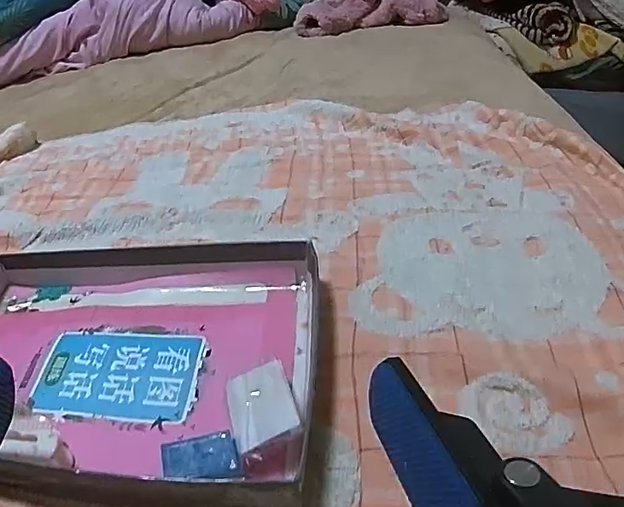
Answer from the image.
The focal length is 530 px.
Operator: Which is nearer in depth, the spot at (340, 193) or the spot at (162, 151)?
Robot: the spot at (340, 193)
Operator: i need the depth for the spot at (272, 139)
In millimeters, please.
Robot: 720mm
Operator: distance from camera to the spot at (241, 306)? In millimeters, please.
Robot: 418mm
